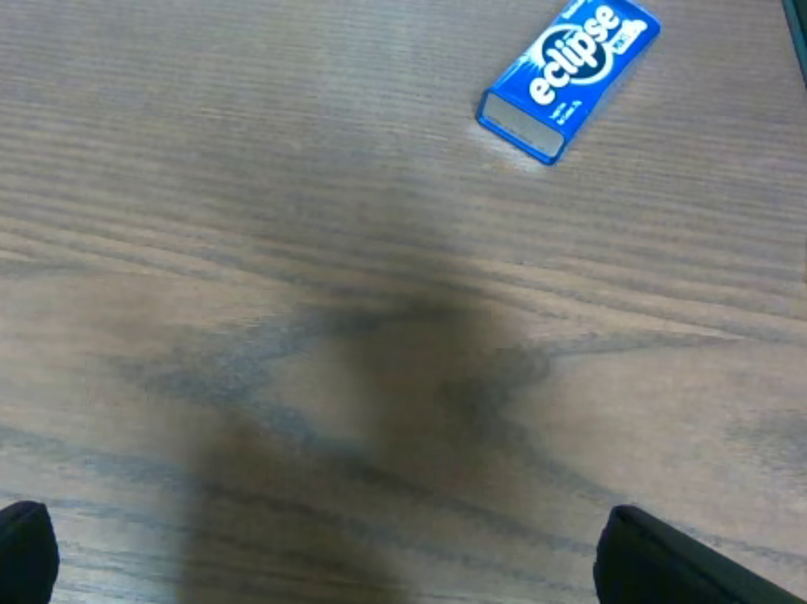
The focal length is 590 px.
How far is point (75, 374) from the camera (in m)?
0.209
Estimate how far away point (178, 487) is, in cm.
19.5
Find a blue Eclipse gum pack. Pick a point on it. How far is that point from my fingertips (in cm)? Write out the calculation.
Where the fingertips would meet: pixel (316, 536), depth ≈ 9.5 cm
Blue Eclipse gum pack: pixel (537, 106), depth ≈ 22.6 cm
Forward = object depth - fingertip depth = 22.6 - 9.5 = 13.1 cm
Right of the fingertips ≈ 8.4 cm
Down from the fingertips ≈ -12.0 cm
Straight-line distance = √(forward² + right² + down²) = √(13.1² + 8.4² + (-12.0)²) = 19.7 cm
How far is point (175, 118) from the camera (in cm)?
25.0
